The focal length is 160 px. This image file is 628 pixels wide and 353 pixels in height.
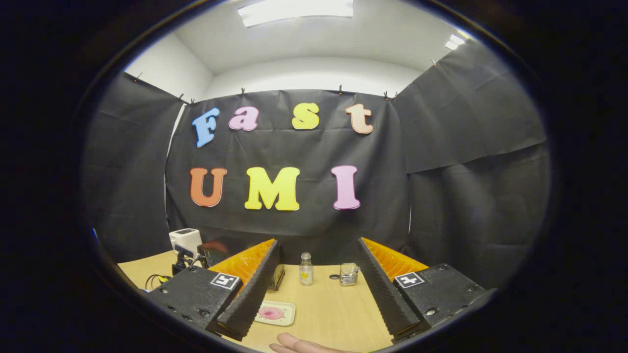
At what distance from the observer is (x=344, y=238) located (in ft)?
2.959

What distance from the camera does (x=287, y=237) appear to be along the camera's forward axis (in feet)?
2.976

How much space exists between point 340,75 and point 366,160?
1181mm

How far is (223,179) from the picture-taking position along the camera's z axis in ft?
3.136

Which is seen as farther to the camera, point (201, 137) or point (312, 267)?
point (201, 137)

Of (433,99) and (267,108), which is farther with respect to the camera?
(267,108)

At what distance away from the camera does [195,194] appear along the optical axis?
0.932m

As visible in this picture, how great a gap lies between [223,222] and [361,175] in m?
0.980

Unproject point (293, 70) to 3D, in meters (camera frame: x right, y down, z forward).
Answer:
(-0.249, -1.375, 1.347)

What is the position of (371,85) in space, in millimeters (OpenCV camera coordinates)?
(582, -1114, 1294)

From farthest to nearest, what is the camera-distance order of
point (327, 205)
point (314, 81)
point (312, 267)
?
point (314, 81), point (327, 205), point (312, 267)

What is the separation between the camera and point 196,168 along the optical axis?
0.955 m

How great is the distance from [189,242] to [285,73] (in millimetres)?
1956

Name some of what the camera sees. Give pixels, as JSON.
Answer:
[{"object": "food", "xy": [271, 313]}]

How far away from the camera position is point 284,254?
88.6 centimetres

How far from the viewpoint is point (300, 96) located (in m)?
1.047

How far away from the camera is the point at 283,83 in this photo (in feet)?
4.303

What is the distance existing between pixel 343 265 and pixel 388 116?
1.156 metres
